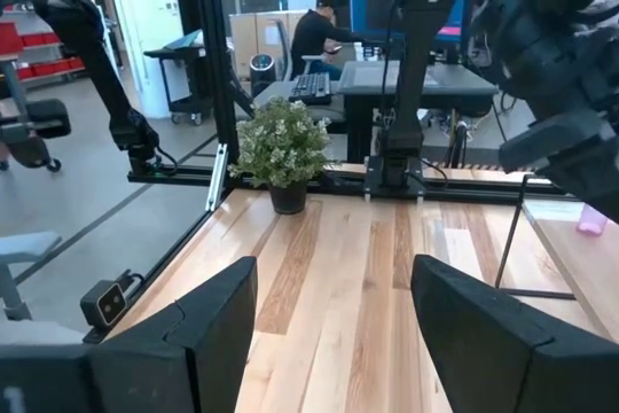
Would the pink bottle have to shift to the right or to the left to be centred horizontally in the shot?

left

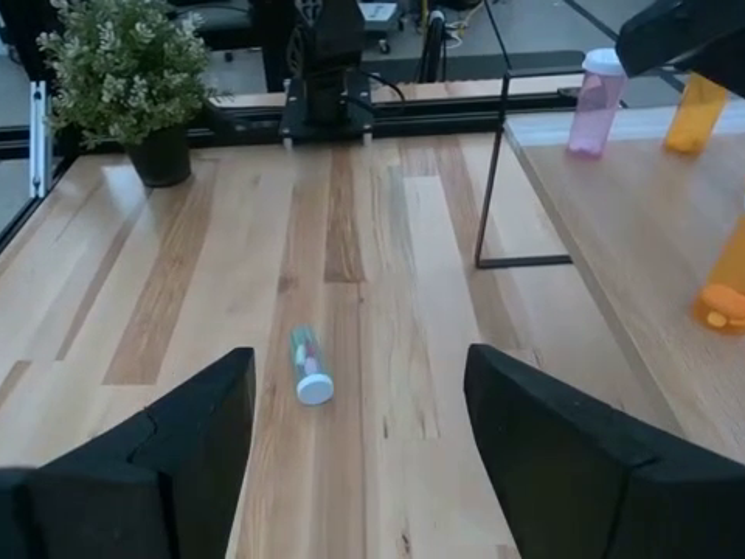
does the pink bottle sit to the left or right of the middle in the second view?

right

